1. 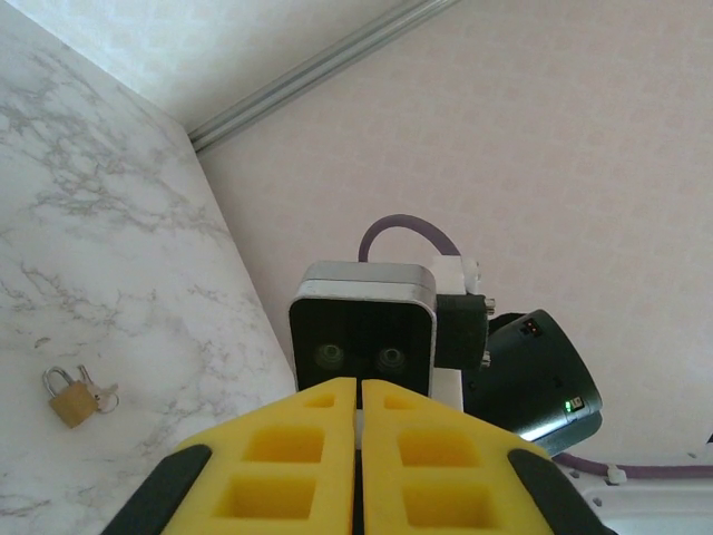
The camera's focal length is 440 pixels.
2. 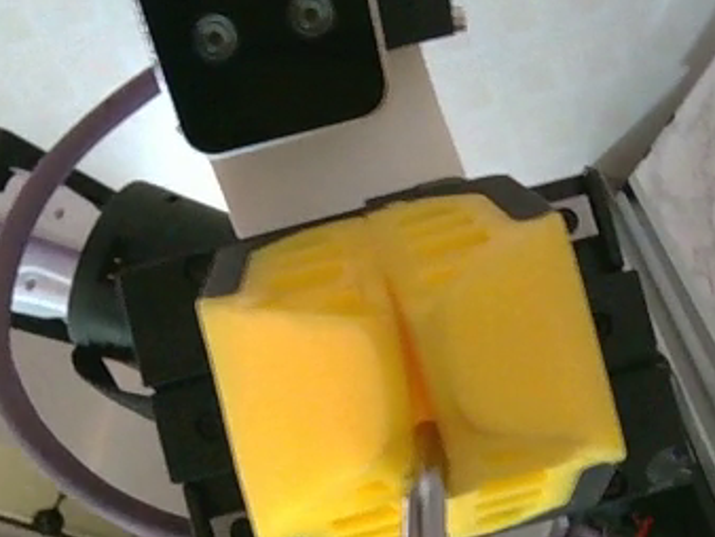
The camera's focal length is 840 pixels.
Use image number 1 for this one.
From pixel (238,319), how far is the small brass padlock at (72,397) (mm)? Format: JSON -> {"result_mm": 321}
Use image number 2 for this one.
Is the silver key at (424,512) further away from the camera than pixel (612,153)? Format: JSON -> {"result": false}
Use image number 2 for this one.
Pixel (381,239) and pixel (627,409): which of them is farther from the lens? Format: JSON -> {"result": "pixel (627,409)"}
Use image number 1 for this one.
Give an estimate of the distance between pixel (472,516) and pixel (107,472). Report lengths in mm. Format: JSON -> {"result_mm": 329}
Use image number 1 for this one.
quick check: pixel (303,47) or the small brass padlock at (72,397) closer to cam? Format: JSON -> {"result": "small brass padlock at (72,397)"}
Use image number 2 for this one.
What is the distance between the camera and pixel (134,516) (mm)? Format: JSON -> {"result_mm": 187}
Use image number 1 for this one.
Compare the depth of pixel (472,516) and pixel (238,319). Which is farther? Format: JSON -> {"result": "pixel (238,319)"}
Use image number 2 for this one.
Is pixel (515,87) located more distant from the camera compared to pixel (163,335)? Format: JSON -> {"result": true}
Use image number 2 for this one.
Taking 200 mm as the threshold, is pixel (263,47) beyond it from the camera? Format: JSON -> {"result": false}
